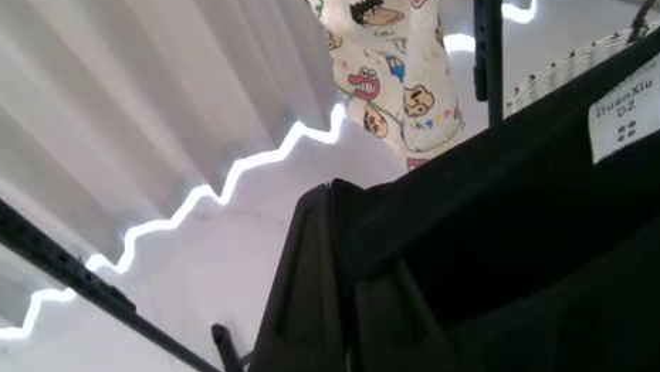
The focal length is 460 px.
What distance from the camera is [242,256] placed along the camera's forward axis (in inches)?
51.96

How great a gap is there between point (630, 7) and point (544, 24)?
0.789ft

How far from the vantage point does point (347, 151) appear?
4.765 feet

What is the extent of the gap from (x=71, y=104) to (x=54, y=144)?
0.129 m

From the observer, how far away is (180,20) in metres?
1.099

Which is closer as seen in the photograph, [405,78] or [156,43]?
[405,78]

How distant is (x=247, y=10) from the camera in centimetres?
116.6

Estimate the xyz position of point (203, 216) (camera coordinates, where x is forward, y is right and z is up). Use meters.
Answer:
(1.436, -0.399, -0.096)

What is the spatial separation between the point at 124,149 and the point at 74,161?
13.2 centimetres

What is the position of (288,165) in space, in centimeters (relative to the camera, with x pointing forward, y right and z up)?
(147.3, -13.3, 6.4)

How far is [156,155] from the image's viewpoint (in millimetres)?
1350

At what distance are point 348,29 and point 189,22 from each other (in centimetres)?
68.4

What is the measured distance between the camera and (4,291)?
1285 mm

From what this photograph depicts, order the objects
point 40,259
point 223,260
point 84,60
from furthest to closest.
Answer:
point 223,260 → point 84,60 → point 40,259

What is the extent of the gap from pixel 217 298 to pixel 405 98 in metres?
0.864

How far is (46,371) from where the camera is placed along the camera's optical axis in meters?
1.227

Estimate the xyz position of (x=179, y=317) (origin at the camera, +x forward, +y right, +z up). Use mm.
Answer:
(1243, -418, -364)

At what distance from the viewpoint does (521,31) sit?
1.570 meters

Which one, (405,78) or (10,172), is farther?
(10,172)

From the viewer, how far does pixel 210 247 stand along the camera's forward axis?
1.360 m

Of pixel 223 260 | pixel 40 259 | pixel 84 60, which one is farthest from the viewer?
pixel 223 260

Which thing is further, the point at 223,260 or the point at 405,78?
the point at 223,260

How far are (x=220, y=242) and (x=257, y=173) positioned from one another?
0.836 ft
